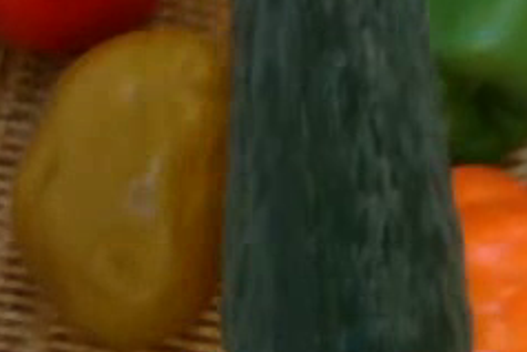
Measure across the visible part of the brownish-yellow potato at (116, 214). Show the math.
Physical span: about 8.8 cm
Edge pixels: (109, 345), (128, 33)
Span in pixels = sqrt((128 - 109)^2 + (345 - 33)^2) = 313 px
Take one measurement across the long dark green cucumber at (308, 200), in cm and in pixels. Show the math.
Physical span: about 3.1 cm
Edge pixels: (226, 206), (449, 190)
Span in pixels = sqrt((449 - 226)^2 + (206 - 190)^2) = 224 px
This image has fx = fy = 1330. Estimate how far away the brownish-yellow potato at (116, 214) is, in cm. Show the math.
Distance from the camera = focal length * physical span / span in pixels = 1330 * 8.8 / 313 = 37.4 cm
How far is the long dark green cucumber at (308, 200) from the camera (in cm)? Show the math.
Distance from the camera = focal length * physical span / span in pixels = 1330 * 3.1 / 224 = 18.4 cm
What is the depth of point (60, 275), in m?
0.38
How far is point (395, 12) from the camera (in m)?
0.19
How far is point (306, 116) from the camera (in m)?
0.18
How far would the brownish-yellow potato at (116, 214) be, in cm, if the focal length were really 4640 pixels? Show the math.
Distance from the camera = focal length * physical span / span in pixels = 4640 * 8.8 / 313 = 130.5 cm
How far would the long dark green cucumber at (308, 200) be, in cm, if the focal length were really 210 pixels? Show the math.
Distance from the camera = focal length * physical span / span in pixels = 210 * 3.1 / 224 = 2.9 cm
